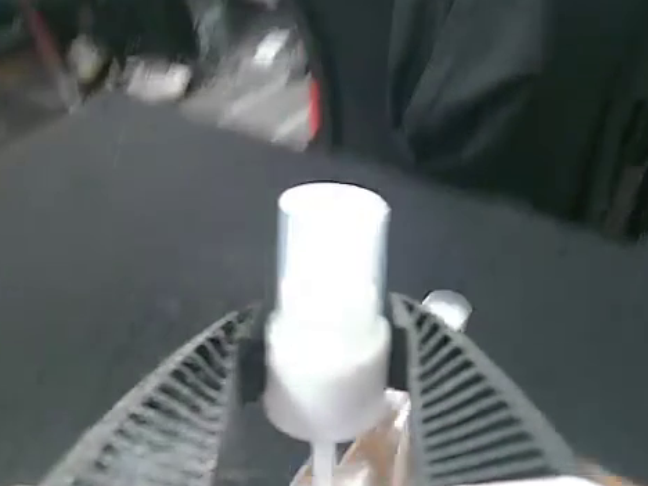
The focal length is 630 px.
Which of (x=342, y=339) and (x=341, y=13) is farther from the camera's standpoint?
(x=341, y=13)

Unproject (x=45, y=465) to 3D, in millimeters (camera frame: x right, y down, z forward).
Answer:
(-151, 120, 357)

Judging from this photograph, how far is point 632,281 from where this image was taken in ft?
1.281

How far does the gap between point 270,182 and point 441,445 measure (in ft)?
1.374

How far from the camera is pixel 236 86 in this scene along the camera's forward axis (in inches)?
74.01

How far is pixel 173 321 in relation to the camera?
41.3 centimetres

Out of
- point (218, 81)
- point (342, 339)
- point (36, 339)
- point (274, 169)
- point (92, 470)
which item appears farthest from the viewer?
point (218, 81)

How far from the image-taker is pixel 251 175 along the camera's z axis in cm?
50.6

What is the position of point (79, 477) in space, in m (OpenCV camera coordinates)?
(-0.031, 0.030, 0.084)

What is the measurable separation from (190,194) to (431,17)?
285 millimetres

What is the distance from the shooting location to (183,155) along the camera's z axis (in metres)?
0.534

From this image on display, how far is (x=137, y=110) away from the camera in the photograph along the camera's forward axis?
0.594m

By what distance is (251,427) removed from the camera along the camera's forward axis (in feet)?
1.170

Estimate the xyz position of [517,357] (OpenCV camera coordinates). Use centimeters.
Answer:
(11.2, 6.6, 36.6)

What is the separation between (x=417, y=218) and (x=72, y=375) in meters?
0.247

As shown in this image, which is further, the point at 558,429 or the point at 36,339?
the point at 36,339

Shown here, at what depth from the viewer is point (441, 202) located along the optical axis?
458 mm

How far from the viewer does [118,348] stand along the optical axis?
40.5 cm

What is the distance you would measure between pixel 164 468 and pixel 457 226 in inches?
14.73

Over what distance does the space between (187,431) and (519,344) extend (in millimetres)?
312

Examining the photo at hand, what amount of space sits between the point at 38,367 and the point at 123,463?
353 mm

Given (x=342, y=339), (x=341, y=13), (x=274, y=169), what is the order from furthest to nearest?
1. (x=341, y=13)
2. (x=274, y=169)
3. (x=342, y=339)
